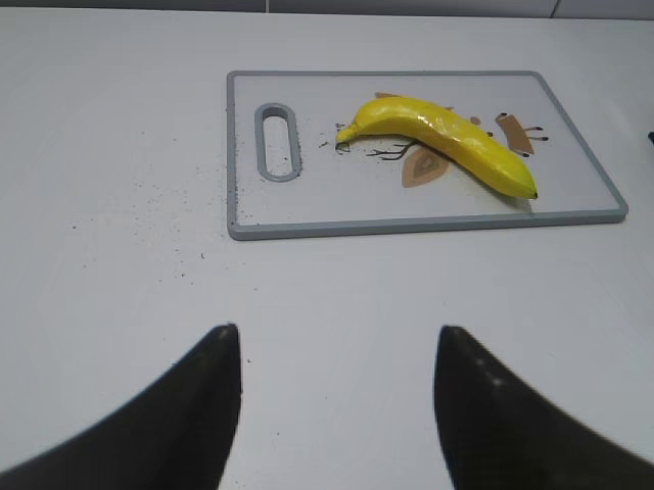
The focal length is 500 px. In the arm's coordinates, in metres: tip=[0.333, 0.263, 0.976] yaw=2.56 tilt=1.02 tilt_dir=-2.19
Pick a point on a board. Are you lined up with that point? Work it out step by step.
Board: at (246, 153)
Spot straight below the gripper: below the image
Error right in the image ≈ -0.069 m
Error up in the image ≈ 0.304 m
Image right, in the arm's axes = (cos(yaw), sin(yaw)) = (cos(2.56), sin(2.56)) = (-0.836, 0.549)
Image up, in the arm's axes = (-sin(yaw), cos(yaw)) = (-0.549, -0.836)
Move = error right × image right + error up × image up = -0.069 × (-0.836, 0.549) + 0.304 × (-0.549, -0.836) = (-0.109, -0.292) m
Goal = tip + move = (0.333, 0.263) + (-0.109, -0.292) = (0.224, -0.029) m
Distance to move = √((-0.109)² + (-0.292)²) = 0.312 m
Lined up (within 0.02 m)? 0.312 ≥ 0.02, so no
